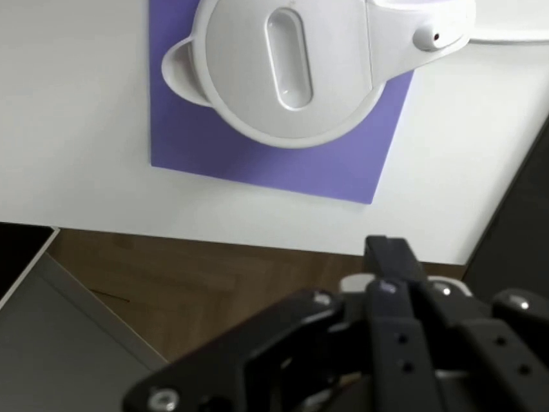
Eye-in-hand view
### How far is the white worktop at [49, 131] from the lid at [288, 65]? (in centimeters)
36 cm

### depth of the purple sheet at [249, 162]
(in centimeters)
54 cm

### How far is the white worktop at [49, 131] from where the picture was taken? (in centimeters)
55 cm

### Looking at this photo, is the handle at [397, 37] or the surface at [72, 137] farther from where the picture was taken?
the surface at [72, 137]

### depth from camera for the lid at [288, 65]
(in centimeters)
29 cm

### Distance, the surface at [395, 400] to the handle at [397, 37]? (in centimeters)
25 cm

